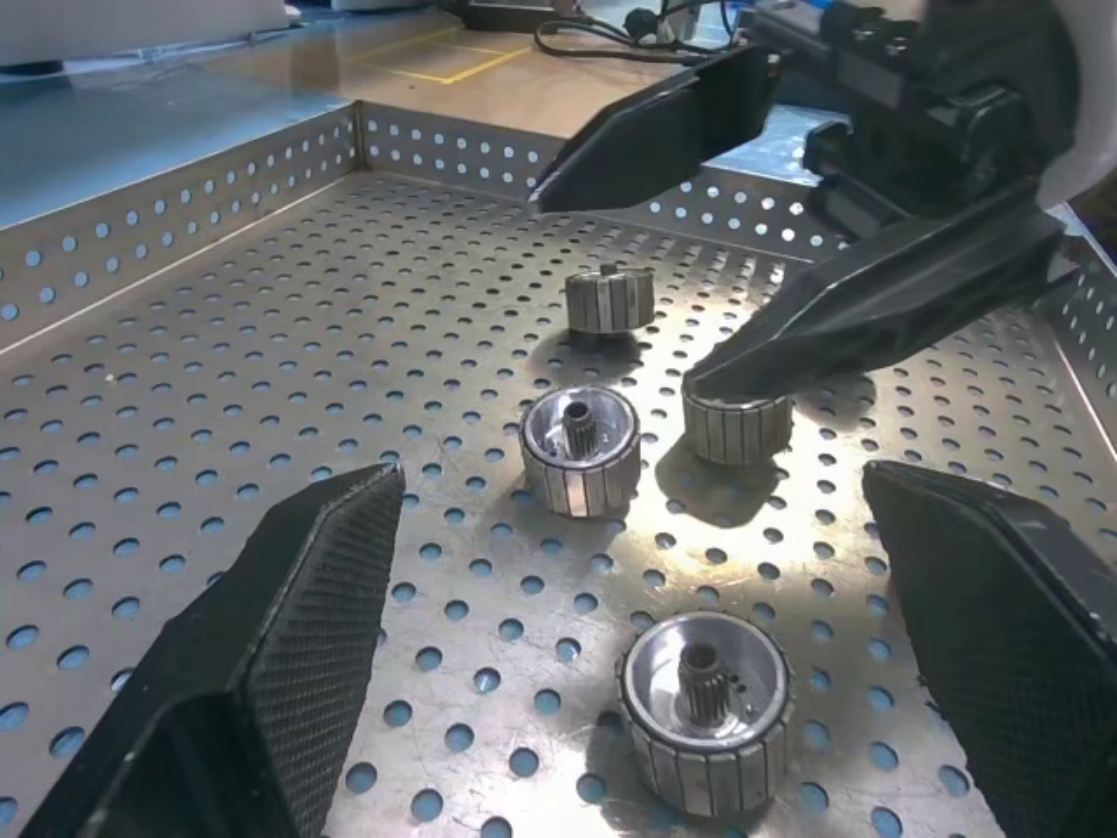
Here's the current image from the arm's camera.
Q: Could you tell me whether the metal roller near (x=611, y=301) would fit into a gap 2 centimetres wide? Reply YES or NO.
A: NO
